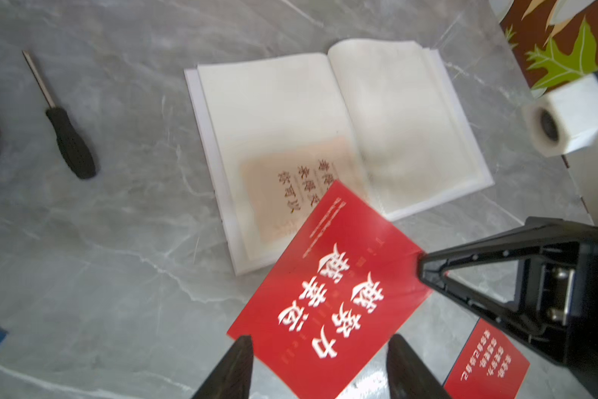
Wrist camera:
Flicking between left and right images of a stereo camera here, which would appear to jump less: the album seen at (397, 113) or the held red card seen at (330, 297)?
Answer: the album
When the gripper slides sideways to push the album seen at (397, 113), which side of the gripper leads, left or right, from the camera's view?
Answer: right
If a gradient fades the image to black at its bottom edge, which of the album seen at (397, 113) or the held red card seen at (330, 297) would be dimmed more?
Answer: the held red card
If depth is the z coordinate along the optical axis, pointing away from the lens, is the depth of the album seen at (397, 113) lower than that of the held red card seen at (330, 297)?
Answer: no
